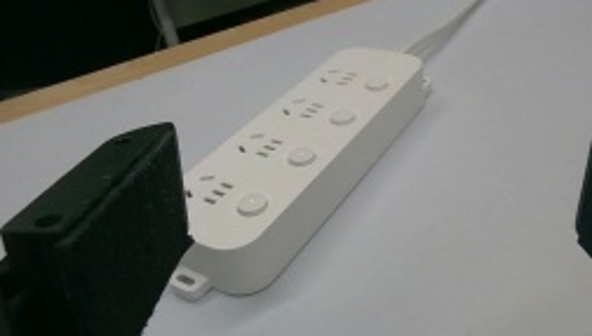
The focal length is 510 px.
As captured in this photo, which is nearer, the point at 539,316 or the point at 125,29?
the point at 539,316

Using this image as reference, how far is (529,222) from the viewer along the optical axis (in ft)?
0.826

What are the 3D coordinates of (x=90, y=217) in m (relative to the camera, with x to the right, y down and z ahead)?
(-0.029, 0.007, 0.075)

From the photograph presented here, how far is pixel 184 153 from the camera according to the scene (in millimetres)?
357

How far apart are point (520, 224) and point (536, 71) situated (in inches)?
6.79

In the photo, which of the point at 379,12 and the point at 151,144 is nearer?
the point at 151,144

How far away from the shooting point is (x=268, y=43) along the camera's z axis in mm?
501

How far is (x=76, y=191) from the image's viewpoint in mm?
80

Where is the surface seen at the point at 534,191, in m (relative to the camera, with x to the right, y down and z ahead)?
(0.132, 0.013, 0.269)

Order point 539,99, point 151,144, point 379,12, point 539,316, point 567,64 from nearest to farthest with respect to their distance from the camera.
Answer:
point 151,144 < point 539,316 < point 539,99 < point 567,64 < point 379,12

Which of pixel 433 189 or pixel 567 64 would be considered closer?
pixel 433 189

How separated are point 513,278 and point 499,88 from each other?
18.2 centimetres

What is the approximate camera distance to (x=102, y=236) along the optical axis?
77 millimetres

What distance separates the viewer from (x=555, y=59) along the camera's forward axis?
383mm

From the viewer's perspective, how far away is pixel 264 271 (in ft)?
0.803

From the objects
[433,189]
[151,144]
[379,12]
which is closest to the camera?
[151,144]

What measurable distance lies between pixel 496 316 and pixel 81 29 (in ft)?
6.047

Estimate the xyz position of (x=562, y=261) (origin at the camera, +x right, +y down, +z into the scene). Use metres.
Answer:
(0.125, 0.044, 0.227)

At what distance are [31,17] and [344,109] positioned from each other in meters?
1.745

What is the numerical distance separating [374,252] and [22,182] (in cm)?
25.3

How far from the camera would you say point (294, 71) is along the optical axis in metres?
0.439

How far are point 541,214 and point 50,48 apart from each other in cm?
187.0

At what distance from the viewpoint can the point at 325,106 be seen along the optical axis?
1.050ft
